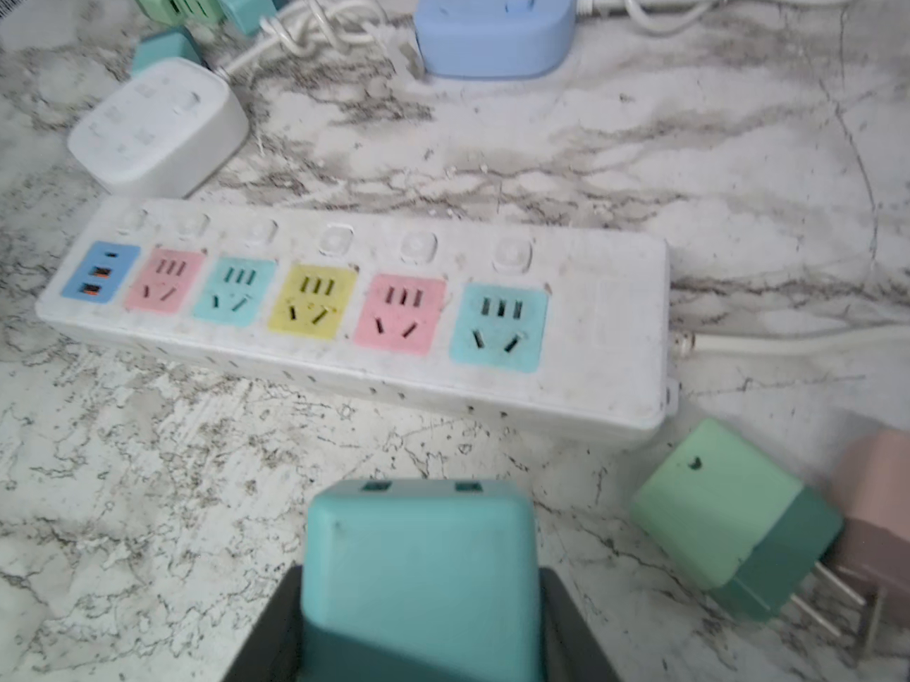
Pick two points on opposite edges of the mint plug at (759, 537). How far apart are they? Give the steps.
Actual span ≈ 4.4 cm
Opposite edges: (712, 597), (803, 483)
Span in pixels = √((803 − 712)² + (597 − 483)²) = 146 px
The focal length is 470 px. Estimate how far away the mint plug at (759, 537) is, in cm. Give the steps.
Distance from the camera = focal length × actual span / span in pixels = 470 × 4.4 / 146 = 14.2 cm
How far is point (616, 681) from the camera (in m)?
0.066
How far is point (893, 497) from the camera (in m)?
0.144
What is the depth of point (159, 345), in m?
0.235
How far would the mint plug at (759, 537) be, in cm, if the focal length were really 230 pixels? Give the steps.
Distance from the camera = focal length × actual span / span in pixels = 230 × 4.4 / 146 = 6.9 cm
